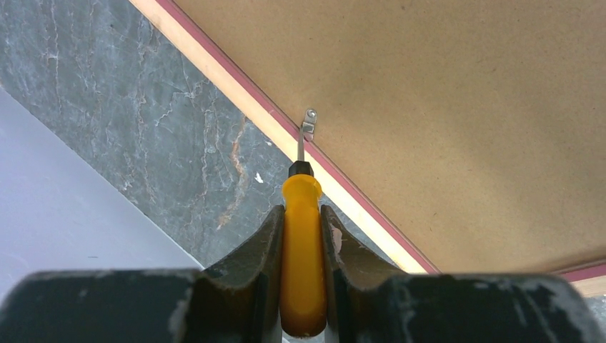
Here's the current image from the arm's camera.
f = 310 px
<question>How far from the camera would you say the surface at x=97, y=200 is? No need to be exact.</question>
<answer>39 cm</answer>
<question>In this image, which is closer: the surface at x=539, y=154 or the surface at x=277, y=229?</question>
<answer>the surface at x=277, y=229</answer>
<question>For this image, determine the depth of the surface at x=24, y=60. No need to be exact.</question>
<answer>29 cm</answer>
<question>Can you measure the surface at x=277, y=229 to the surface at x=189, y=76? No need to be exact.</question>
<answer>17 cm</answer>
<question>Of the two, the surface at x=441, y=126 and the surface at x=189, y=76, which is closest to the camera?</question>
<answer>the surface at x=441, y=126</answer>
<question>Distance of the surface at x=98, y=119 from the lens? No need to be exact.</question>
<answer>29 cm</answer>
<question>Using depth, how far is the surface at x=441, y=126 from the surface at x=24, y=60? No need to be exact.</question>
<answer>37 cm</answer>
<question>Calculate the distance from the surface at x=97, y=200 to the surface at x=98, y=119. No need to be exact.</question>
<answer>14 cm</answer>
